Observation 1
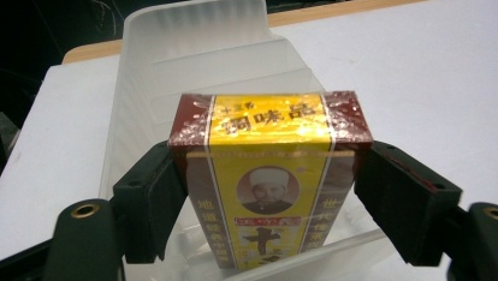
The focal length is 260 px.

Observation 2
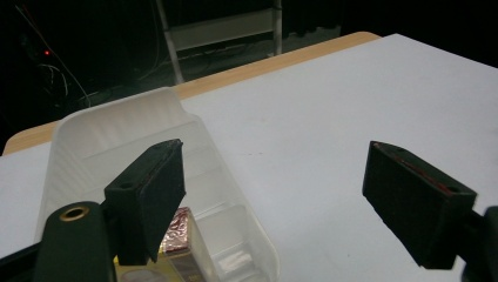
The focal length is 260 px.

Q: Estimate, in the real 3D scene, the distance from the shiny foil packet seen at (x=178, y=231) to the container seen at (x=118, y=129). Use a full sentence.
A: The distance of the shiny foil packet seen at (x=178, y=231) from the container seen at (x=118, y=129) is about 8.2 inches.
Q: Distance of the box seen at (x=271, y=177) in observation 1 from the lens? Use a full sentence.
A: Seen from the camera, the box seen at (x=271, y=177) in observation 1 lies at a depth of 3.3 inches.
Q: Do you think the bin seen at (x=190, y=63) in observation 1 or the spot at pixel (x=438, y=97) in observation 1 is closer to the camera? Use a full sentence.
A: Measured from the camera, the closer of the bin seen at (x=190, y=63) in observation 1 and the spot at pixel (x=438, y=97) in observation 1 is the bin seen at (x=190, y=63) in observation 1.
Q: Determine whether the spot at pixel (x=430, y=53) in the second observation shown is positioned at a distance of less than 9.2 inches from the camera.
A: no
